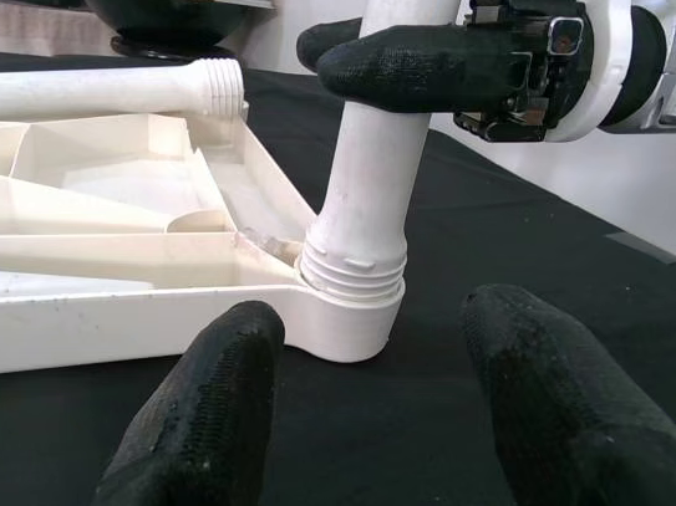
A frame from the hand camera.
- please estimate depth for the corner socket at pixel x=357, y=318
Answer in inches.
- About 10 inches.
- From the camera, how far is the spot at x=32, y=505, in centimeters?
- About 17 centimeters.
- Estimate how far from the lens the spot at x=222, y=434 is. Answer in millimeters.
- About 65 millimeters.
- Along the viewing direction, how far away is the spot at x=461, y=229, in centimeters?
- About 45 centimeters.
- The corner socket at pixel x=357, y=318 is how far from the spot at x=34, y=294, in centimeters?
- About 14 centimeters.
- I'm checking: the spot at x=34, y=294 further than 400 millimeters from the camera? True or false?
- False.
